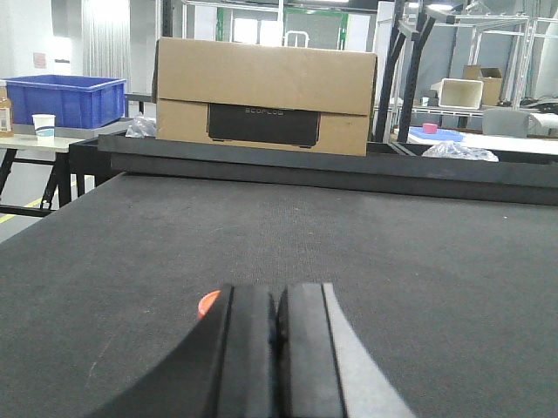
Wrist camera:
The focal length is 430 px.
The distance from the camera to the white cup seen at 43,124 comes out to 52.5 inches.
Relative to the camera, the cardboard box seen at 266,97 sits at a depth of 35.6 inches.
Measured from the camera, pixel 141,223 is 26.1 inches away.
In this photo, of the blue bin seen at 65,97 and pixel 471,342, the more distant one is the blue bin seen at 65,97.
Measured point to point, the blue bin seen at 65,97 and the cardboard box seen at 266,97 are 32.3 inches apart.
Seen from the camera, pixel 251,161 lies at a depth of 35.9 inches.
